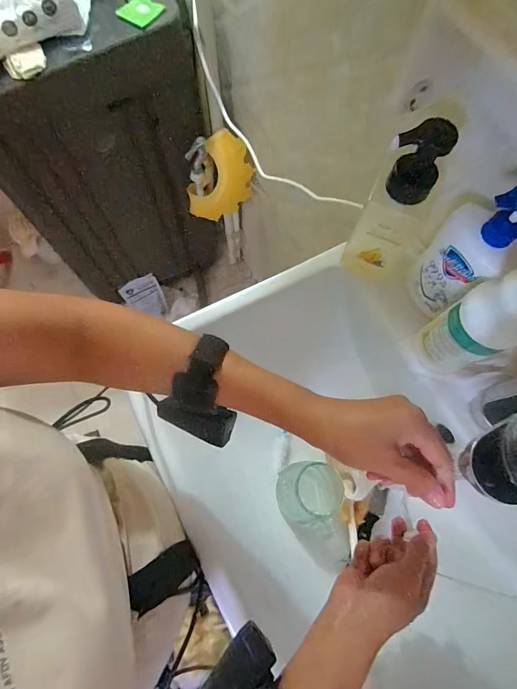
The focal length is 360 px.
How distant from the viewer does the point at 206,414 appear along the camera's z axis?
0.32m

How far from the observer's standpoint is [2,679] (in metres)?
0.15

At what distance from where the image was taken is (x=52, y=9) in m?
0.61

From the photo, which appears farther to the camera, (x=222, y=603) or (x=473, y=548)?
(x=473, y=548)

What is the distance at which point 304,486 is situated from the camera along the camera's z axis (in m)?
0.54

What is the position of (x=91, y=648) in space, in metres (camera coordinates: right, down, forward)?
(-0.085, 0.155, 0.183)

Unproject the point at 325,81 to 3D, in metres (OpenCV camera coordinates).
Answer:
(0.101, -0.393, 0.537)

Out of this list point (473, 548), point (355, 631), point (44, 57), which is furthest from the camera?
point (44, 57)

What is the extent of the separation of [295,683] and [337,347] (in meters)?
0.37

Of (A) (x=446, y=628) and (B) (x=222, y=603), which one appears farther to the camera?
(A) (x=446, y=628)

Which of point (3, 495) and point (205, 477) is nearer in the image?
point (3, 495)

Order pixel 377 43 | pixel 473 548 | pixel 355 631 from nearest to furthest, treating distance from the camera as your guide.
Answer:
pixel 355 631
pixel 377 43
pixel 473 548

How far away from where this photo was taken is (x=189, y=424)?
326mm

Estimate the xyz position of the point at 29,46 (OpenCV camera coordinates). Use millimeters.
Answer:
(-395, -512, 618)

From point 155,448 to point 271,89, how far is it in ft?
2.21

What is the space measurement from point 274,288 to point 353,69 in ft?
0.99

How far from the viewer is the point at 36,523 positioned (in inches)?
7.84

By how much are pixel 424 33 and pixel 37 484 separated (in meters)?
0.41

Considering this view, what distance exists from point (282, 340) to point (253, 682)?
390 millimetres

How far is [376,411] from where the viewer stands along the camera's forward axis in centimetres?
27.4

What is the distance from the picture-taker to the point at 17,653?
0.16 m

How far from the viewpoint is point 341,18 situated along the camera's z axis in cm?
45.6

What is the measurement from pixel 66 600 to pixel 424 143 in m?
0.43
